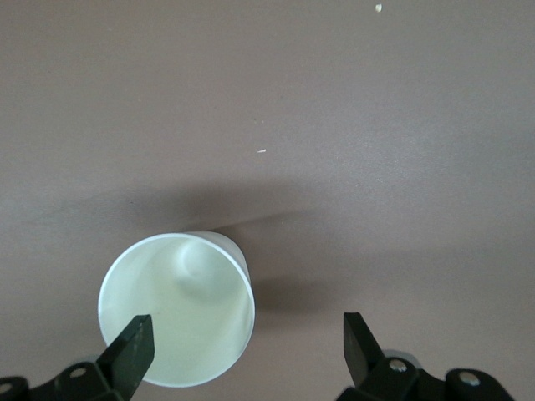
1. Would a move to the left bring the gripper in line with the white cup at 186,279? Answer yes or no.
Yes.
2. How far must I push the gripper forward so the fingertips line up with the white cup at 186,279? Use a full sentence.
Ignoring sideways offset, the white cup at 186,279 is ahead of the fingertips along the gripper's pointing direction by 0.069 m.
